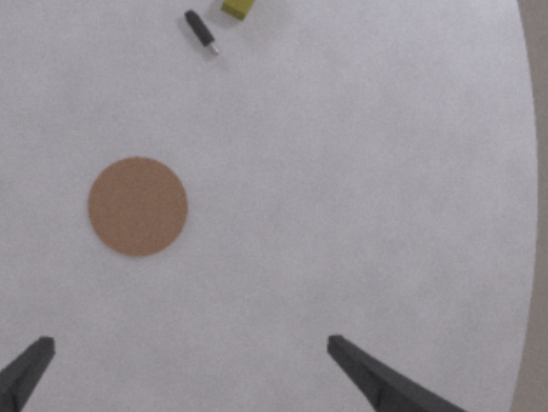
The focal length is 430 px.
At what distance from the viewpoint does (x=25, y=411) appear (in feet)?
1.272

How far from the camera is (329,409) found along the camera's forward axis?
18.89 inches

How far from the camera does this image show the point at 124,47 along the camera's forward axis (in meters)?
0.381

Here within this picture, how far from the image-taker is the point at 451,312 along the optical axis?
50.8 cm

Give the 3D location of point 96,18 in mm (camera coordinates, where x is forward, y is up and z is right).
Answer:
(370, 189, -166)

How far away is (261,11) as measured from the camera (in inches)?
16.19

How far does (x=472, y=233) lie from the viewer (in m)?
0.503

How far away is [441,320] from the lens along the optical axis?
505 mm

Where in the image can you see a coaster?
(138, 206)

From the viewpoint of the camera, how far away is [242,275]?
43.3 centimetres

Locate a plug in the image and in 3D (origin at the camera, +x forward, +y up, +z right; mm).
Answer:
(202, 32), at (386, 167, -62)
